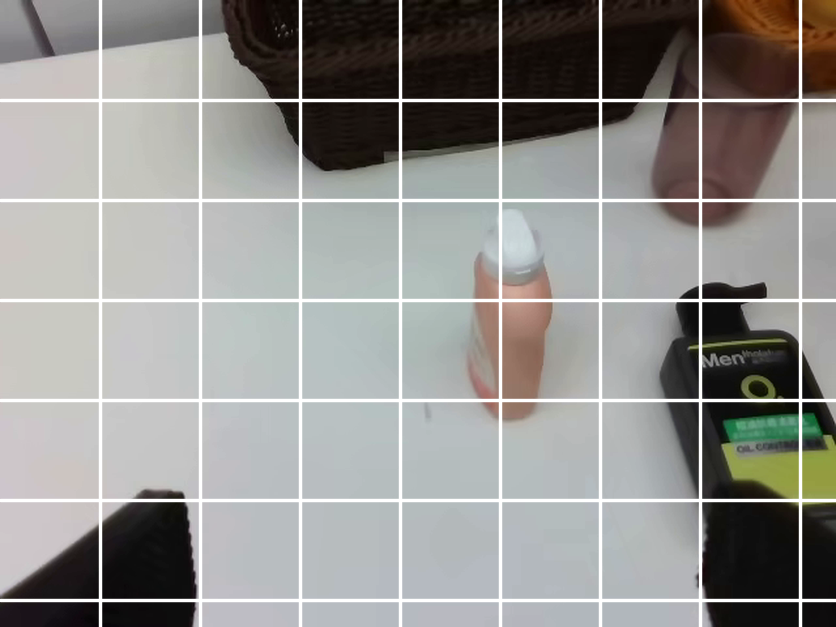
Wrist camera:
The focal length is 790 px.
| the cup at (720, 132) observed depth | 43.4 cm |
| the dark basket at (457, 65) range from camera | 47.4 cm |
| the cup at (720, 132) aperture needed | 6.3 cm |
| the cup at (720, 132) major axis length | 11.1 cm |
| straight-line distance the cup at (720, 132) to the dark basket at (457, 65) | 15.5 cm |
